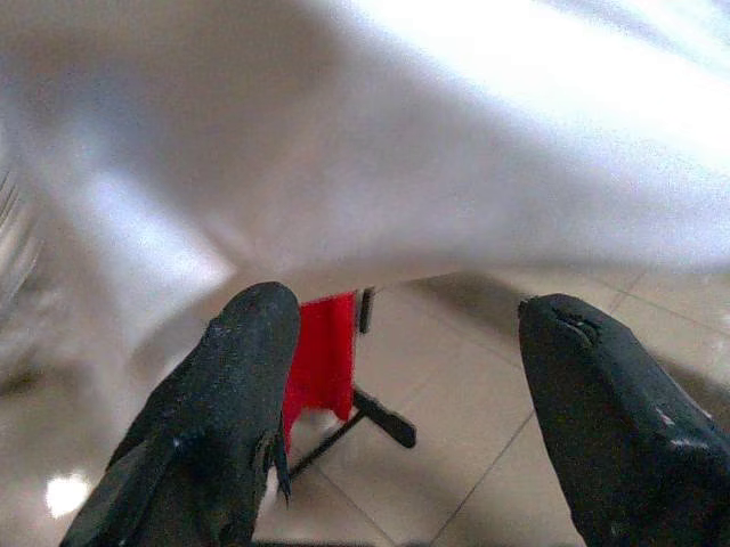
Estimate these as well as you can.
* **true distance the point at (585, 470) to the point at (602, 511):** 0.6 centimetres.
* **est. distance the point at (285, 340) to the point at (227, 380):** 2.8 centimetres.
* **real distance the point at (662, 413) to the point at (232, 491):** 5.9 centimetres.
